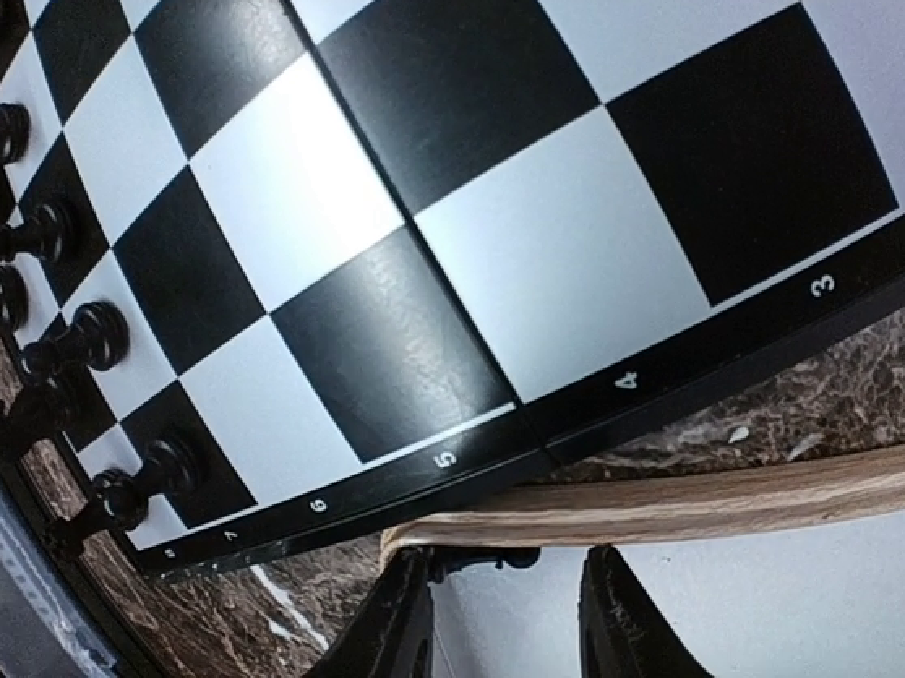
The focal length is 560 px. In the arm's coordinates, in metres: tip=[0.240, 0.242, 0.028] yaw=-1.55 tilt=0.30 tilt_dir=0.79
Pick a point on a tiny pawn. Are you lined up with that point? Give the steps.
Tiny pawn: at (117, 506)
Going straight down, the gripper lands at: (515, 545)
Offset right in the picture ≈ -0.074 m
Offset up in the picture ≈ 0.012 m
Picture right, in the arm's axes = (cos(yaw), sin(yaw)) = (cos(-1.55), sin(-1.55)) = (0.021, -1.000)
Picture up, in the arm's axes = (-sin(yaw), cos(yaw)) = (1.000, 0.021)
Move = offset right × picture right + offset up × picture up = -0.074 × (0.021, -1.000) + 0.012 × (1.000, 0.021) = (0.010, 0.074) m
Goal = tip + move = (0.240, 0.242) + (0.010, 0.074) = (0.250, 0.316) m
Distance to move = √(0.010² + 0.074²) = 0.075 m
Lined up (within 0.02 m)? 0.075 ≥ 0.02, so no
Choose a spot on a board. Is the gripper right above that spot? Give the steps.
Board: at (451, 190)
Going straight down, the gripper lands at: (515, 545)
Offset right in the picture ≈ -0.007 m
Offset up in the picture ≈ 0.068 m
Picture right, in the arm's axes = (cos(yaw), sin(yaw)) = (cos(-1.55), sin(-1.55)) = (0.021, -1.000)
Picture up, in the arm's axes = (-sin(yaw), cos(yaw)) = (1.000, 0.021)
Move = offset right × picture right + offset up × picture up = -0.007 × (0.021, -1.000) + 0.068 × (1.000, 0.021) = (0.068, 0.008) m
Goal = tip + move = (0.240, 0.242) + (0.068, 0.008) = (0.308, 0.250) m
Distance to move = √(0.068² + 0.008²) = 0.068 m
Lined up (within 0.02 m)? 0.068 ≥ 0.02, so no
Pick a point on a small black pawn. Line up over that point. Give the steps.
Small black pawn: at (94, 341)
Going straight down, the gripper lands at: (515, 545)
Offset right in the picture ≈ -0.088 m
Offset up in the picture ≈ 0.040 m
Picture right, in the arm's axes = (cos(yaw), sin(yaw)) = (cos(-1.55), sin(-1.55)) = (0.021, -1.000)
Picture up, in the arm's axes = (-sin(yaw), cos(yaw)) = (1.000, 0.021)
Move = offset right × picture right + offset up × picture up = -0.088 × (0.021, -1.000) + 0.040 × (1.000, 0.021) = (0.038, 0.089) m
Goal = tip + move = (0.240, 0.242) + (0.038, 0.089) = (0.278, 0.331) m
Distance to move = √(0.038² + 0.089²) = 0.097 m
Lined up already (within 0.02 m)? 0.097 ≥ 0.02, so no
